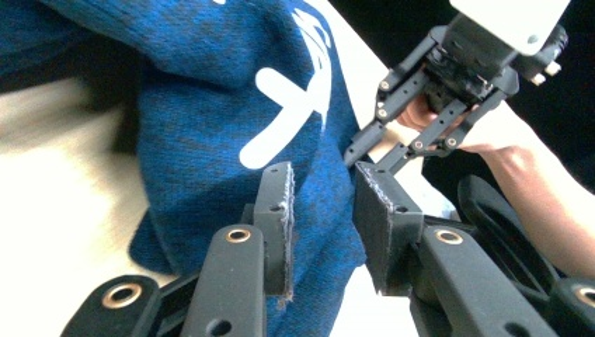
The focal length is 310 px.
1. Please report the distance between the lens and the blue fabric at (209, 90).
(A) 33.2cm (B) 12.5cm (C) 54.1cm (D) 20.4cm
(B) 12.5cm
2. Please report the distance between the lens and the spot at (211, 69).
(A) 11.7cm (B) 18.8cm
(A) 11.7cm
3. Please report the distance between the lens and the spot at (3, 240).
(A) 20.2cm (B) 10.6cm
(B) 10.6cm
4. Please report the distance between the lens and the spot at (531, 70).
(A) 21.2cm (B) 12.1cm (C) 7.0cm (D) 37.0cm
(A) 21.2cm
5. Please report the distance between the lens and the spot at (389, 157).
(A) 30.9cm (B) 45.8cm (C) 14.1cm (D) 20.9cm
(D) 20.9cm
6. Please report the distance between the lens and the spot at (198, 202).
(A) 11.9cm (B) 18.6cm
(A) 11.9cm
